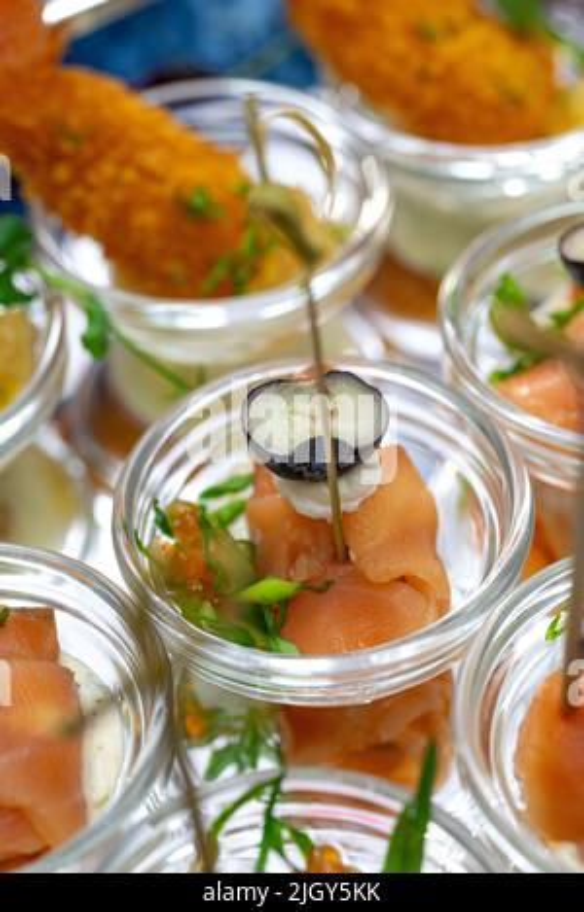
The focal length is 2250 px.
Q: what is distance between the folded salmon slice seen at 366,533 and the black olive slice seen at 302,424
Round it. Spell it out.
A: two centimetres
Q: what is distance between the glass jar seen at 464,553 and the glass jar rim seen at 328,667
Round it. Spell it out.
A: four centimetres
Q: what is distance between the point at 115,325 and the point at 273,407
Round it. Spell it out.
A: nine centimetres
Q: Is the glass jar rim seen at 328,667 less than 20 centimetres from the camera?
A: no
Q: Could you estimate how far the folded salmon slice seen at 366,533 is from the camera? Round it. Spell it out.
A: thirty-five centimetres
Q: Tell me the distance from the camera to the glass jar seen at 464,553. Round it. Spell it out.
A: thirty-seven centimetres
